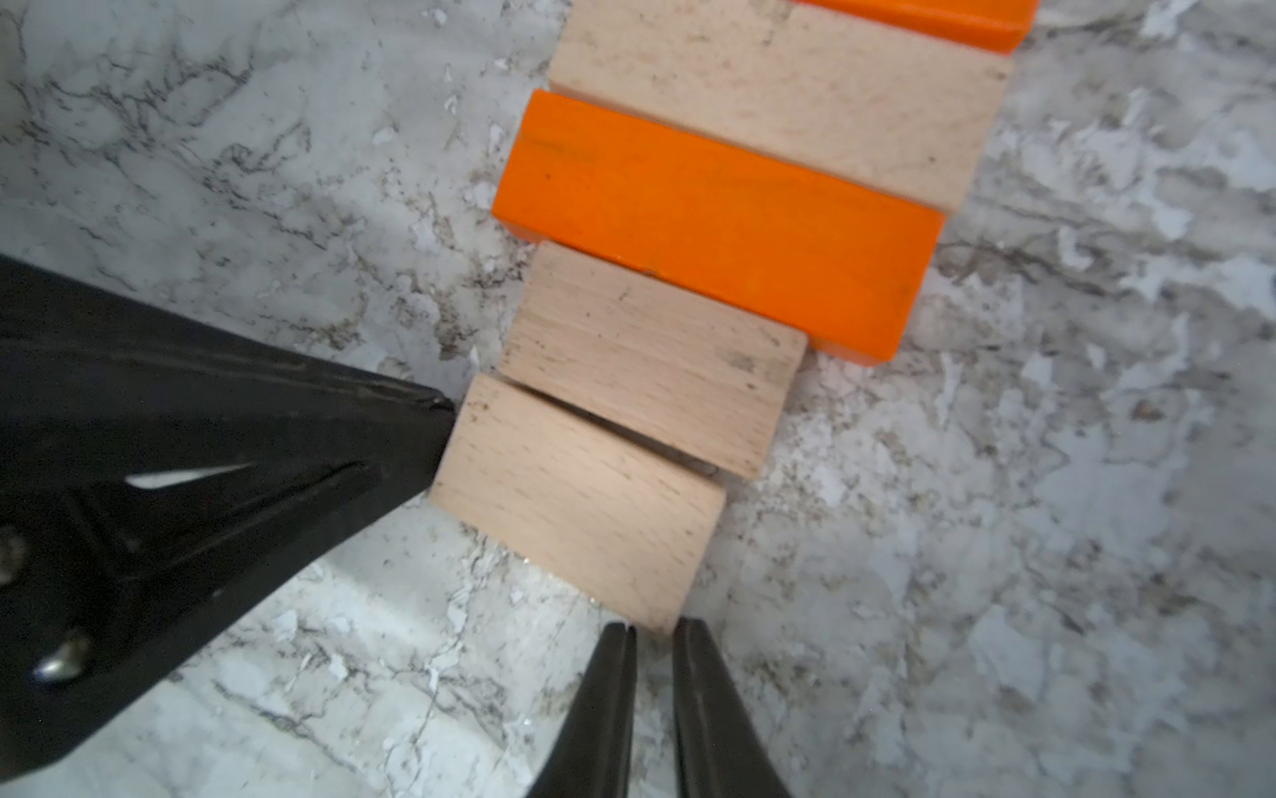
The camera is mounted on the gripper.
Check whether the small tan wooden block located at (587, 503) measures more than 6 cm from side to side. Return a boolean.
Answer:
False
